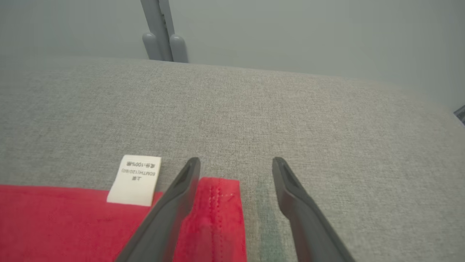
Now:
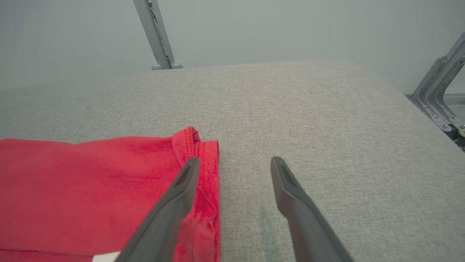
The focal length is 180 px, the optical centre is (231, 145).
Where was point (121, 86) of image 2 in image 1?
[76, 104]
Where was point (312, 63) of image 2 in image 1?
[393, 100]
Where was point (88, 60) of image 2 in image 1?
[55, 15]
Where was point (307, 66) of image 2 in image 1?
[388, 106]
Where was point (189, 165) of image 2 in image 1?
on the gripper
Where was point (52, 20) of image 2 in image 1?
out of view
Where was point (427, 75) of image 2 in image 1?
out of view
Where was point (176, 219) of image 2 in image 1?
on the gripper
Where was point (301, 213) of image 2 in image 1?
on the gripper
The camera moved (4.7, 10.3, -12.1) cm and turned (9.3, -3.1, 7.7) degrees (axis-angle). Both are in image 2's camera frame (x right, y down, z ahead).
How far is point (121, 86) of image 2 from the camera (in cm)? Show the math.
In image 1: (76, 104)
Lens distortion: small
Corrected for the turn = (76, 104) rotated by (-9.3, 3.1, -7.7) degrees = (92, 154)
Disparity in y = 154 - 86 = 68 px
Pixels from centre = 154 - 145 = 9 px
Depth = (focal length * move down - pixels from centre * move ahead) / disparity = (180 * 10.3 - 9 * (-12.1)) / 68 = (1854 - (-108.9)) / 68 = 1962.9 / 68 = 28.9 cm
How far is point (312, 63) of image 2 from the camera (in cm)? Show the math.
In image 1: (393, 100)
Lens distortion: too large to triangulate
Estimated depth: about 32.1 cm
